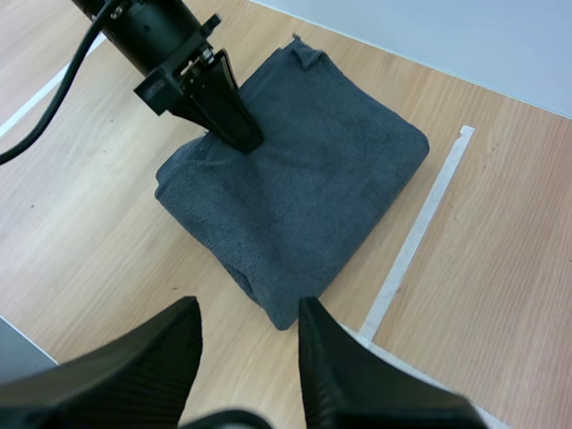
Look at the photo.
(1) Distance of pixel column 361, row 369 from the lens?
Solution: 2.7 in
(2) Distance of pixel column 365, row 105 from the lens?
Solution: 12.2 in
(3) Distance of pixel column 527, row 264 from the lens?
Solution: 11.6 in
(4) Distance of pixel column 342, row 416 from the lens?
Solution: 2.0 in
(5) Distance of pixel column 15, row 71 from the lens?
Solution: 16.6 in
(6) Distance of pixel column 191, row 18 from the lens?
Solution: 9.1 in
